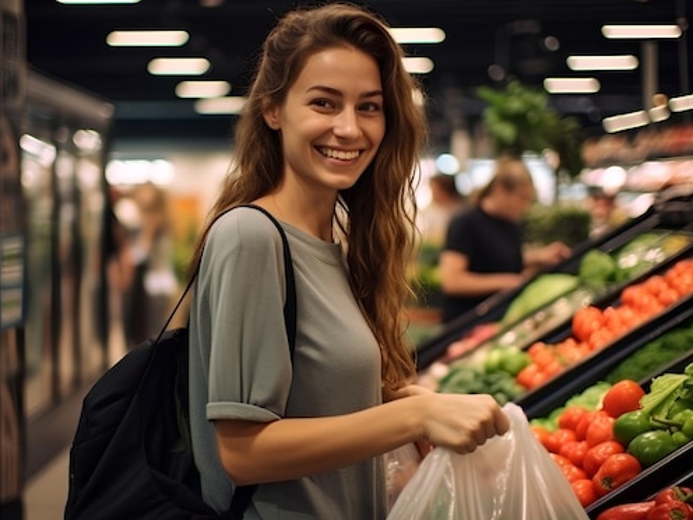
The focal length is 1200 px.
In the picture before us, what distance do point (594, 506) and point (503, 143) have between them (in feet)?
20.0

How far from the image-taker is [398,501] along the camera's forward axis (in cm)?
203

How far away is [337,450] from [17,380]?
464cm

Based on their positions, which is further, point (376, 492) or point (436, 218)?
point (436, 218)

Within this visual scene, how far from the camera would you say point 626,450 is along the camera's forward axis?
10.3 ft

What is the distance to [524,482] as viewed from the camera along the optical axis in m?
2.08

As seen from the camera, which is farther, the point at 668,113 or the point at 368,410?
the point at 668,113

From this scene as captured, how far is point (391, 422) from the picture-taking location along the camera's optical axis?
181cm

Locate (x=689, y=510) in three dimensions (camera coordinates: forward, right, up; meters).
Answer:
(2.59, 0.73, -0.54)

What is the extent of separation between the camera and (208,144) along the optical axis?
106ft

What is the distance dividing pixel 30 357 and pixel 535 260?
364 centimetres

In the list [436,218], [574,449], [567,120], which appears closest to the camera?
[574,449]

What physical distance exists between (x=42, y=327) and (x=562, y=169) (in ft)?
13.1

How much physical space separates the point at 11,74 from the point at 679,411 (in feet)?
13.8

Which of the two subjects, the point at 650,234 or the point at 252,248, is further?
the point at 650,234

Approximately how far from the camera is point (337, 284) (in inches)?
79.7

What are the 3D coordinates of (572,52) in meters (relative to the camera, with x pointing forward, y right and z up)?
(19.86, 3.71, 3.41)

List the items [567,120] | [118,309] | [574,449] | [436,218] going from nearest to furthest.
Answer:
[574,449]
[567,120]
[436,218]
[118,309]

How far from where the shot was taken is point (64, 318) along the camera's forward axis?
925 cm

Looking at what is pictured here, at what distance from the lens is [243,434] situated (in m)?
1.81

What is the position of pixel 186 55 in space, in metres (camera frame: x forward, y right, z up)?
(20.90, -2.79, 3.58)

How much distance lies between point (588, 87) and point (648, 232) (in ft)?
66.2

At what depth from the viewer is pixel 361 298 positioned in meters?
2.17
